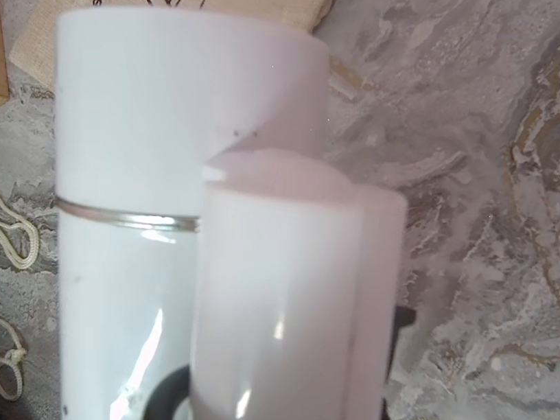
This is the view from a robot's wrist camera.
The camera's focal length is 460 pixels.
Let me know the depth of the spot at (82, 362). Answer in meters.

0.101 meters

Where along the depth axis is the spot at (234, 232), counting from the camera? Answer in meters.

0.071 meters

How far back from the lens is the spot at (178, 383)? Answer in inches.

3.3 inches

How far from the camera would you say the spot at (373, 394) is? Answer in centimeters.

7.4 centimeters

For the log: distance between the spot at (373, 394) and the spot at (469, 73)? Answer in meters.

0.190 meters

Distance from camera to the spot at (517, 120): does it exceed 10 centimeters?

yes

